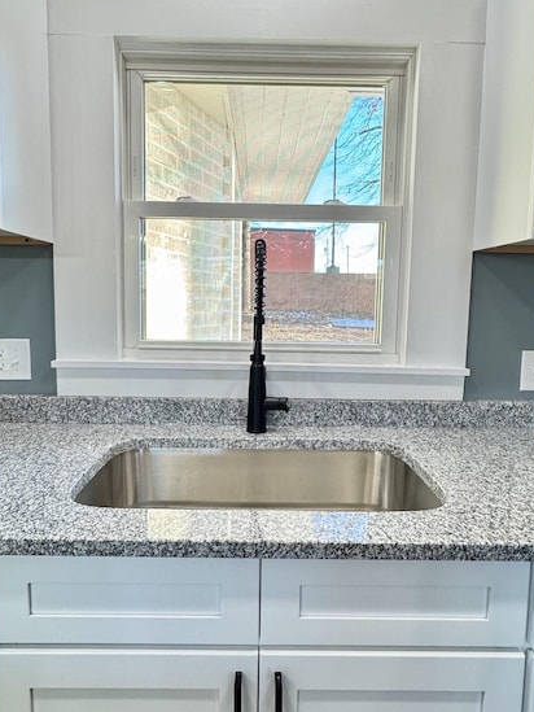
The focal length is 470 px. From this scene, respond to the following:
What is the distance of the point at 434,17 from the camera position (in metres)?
1.23

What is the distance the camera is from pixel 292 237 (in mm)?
1384

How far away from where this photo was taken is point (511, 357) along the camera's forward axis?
1.40 metres

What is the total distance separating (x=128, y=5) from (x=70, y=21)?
165 mm

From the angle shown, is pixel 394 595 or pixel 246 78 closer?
pixel 394 595

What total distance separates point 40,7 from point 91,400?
1.08 m

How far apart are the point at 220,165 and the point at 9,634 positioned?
1.21m

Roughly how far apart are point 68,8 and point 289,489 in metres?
1.45

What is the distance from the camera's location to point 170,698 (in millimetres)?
841

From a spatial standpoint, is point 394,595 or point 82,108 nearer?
point 394,595

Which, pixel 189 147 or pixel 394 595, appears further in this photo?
pixel 189 147

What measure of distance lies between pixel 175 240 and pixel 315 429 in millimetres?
703

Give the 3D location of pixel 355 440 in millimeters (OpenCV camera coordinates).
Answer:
(242, 226, 1294)

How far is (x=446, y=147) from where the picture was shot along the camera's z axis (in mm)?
1285

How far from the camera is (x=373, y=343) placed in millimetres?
1440

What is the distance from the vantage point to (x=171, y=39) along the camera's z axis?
1.24 meters

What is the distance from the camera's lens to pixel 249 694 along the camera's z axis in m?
0.83

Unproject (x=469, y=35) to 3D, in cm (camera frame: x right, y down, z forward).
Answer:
(55, -88, 124)

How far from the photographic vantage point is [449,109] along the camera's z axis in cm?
127

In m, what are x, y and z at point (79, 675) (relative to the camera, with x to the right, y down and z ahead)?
(-0.32, 0.55, 0.82)

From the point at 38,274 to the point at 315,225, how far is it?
2.72 feet
